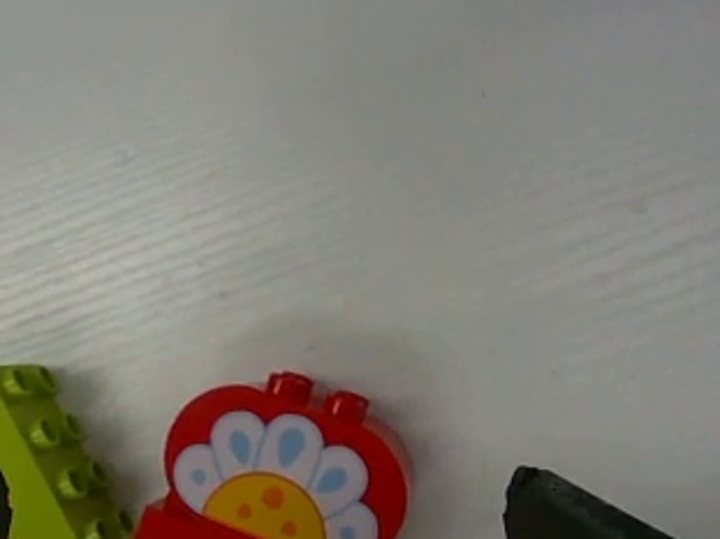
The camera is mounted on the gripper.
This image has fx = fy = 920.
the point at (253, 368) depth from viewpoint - 25.7 centimetres.
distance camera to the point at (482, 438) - 24.9 centimetres.
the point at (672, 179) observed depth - 24.8 centimetres.
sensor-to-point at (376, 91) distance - 25.9 centimetres.
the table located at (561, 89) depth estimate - 25.3 centimetres.
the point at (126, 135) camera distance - 26.7 centimetres.
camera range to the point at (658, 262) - 24.7 centimetres.
